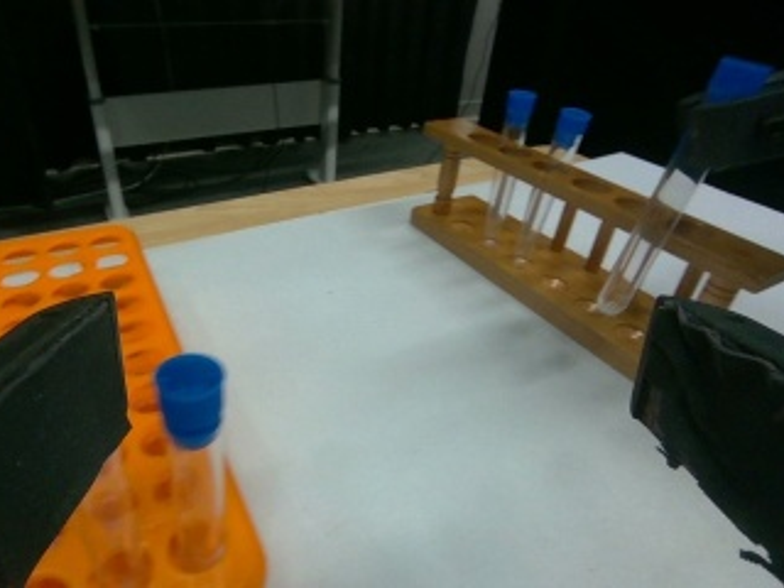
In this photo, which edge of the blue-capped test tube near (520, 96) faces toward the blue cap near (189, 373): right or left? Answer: Left.
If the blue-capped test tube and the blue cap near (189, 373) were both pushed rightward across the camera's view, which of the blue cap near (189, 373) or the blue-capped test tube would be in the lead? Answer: The blue-capped test tube.
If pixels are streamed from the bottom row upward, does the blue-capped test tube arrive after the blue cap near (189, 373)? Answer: Yes.
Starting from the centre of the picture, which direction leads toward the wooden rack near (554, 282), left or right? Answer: Right.
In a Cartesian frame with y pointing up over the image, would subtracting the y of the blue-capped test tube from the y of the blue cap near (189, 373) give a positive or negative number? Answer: Negative.
